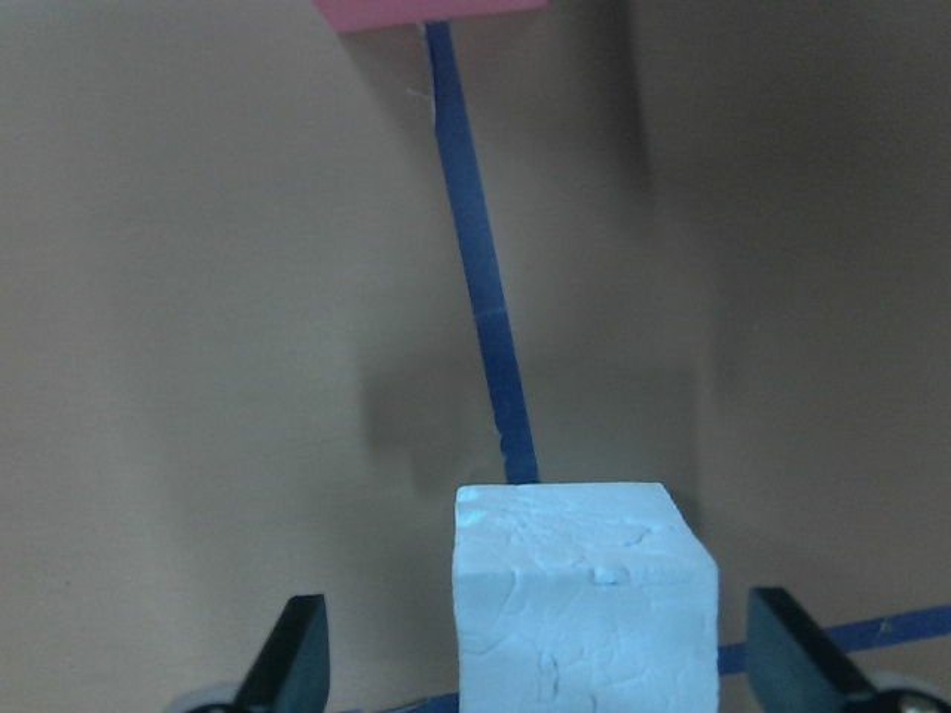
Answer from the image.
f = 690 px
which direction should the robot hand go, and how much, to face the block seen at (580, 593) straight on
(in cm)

1.0 centimetres right, 0.8 centimetres up

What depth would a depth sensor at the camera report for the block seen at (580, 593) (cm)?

approx. 15.0 centimetres

